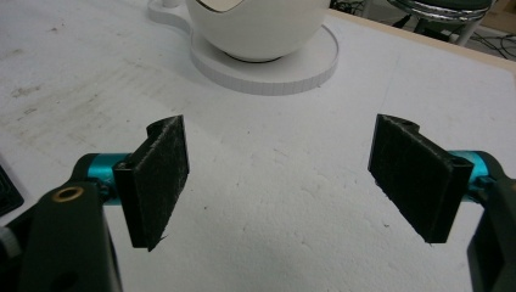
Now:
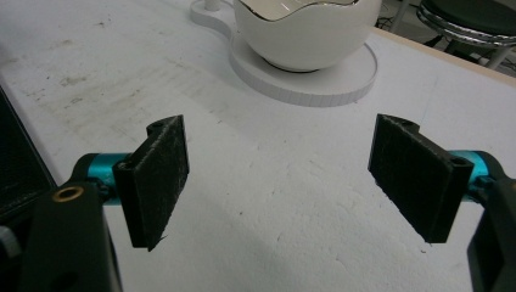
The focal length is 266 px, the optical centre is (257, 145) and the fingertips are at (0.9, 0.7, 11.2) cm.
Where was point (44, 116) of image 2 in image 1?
out of view
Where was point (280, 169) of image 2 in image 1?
[244, 160]
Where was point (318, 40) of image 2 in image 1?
[272, 28]
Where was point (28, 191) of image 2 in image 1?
out of view
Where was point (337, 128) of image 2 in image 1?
[301, 114]
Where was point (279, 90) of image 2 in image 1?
[240, 82]
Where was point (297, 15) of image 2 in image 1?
[247, 3]
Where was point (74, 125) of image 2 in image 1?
[28, 136]
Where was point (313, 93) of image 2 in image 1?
[275, 81]
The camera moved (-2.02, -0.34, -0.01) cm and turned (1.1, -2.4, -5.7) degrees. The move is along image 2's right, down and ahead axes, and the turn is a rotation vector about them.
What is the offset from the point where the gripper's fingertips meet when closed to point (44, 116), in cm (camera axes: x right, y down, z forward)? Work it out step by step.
In image 1: out of view, so can't triangulate
Depth by eye ~ 21.5 cm
Right of the camera ~ -17.5 cm
Down from the camera ~ -2.4 cm
Offset = (right, down, depth) - fingertips = (-17.5, -2.4, 21.5) - (0.9, 0.7, 11.2) = (-18.4, -3.1, 10.3) cm
Between the fingers? no
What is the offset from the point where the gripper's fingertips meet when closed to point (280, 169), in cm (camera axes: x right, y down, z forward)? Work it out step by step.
In image 1: (244, 160)
Lens distortion: small
Without the rotation = (244, 160) rotated by (-1.1, 2.4, 5.7) degrees = (253, 164)
Parallax in x = 253 - 280 = -27 px
Pixels from centre = 253 - 257 = -4 px
Depth = (focal length * move right - pixels from centre * move ahead) / parallax = (266 * (-2.02) - (-4) * (-0.01)) / (-27) = (-537.32 - 0.04) / (-27) = -537.36 / (-27) = 19.9 cm
Right of the camera = (x - centre x) * depth / focal length = (280 - 257) * 19.9 / 266 = 1.7 cm
Down from the camera = (y - centre y) * depth / focal length = (169 - 145) * 19.9 / 266 = 1.8 cm
Offset = (right, down, depth) - fingertips = (1.7, 1.8, 19.9) - (0.9, 0.7, 11.2) = (0.8, 1.1, 8.7) cm
Between the fingers? no
